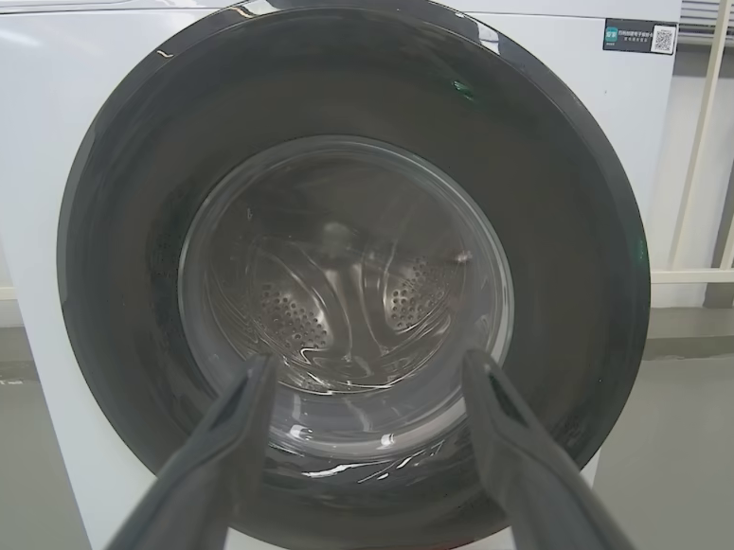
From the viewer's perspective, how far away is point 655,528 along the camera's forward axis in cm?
73.6

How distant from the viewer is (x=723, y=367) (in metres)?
1.321

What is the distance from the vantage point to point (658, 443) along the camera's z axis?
97.6cm

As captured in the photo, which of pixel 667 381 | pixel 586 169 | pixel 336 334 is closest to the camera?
pixel 586 169

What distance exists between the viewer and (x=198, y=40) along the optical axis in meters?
0.349

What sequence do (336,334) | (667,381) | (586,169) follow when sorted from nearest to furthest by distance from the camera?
(586,169)
(336,334)
(667,381)

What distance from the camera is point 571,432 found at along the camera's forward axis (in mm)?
390

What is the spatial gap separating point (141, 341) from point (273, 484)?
192 mm

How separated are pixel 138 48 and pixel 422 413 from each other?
0.426m

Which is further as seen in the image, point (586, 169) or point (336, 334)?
point (336, 334)

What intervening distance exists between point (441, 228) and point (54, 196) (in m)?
0.347

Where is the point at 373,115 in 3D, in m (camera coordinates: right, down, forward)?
(0.006, -0.127, 0.386)

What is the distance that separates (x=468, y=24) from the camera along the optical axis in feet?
1.069

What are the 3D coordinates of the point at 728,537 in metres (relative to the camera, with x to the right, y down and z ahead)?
(0.619, 0.445, 0.713)

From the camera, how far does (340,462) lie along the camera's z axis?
462mm

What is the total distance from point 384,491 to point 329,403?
0.363 feet

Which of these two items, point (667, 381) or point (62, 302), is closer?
point (62, 302)

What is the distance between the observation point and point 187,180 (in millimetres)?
395

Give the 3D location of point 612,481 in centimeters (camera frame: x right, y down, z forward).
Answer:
(48.5, 40.6, 85.4)

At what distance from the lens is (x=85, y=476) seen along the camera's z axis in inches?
18.67

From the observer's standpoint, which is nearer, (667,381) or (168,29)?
(168,29)

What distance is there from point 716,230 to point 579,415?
1.617 metres

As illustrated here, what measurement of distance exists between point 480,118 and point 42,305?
1.392 feet
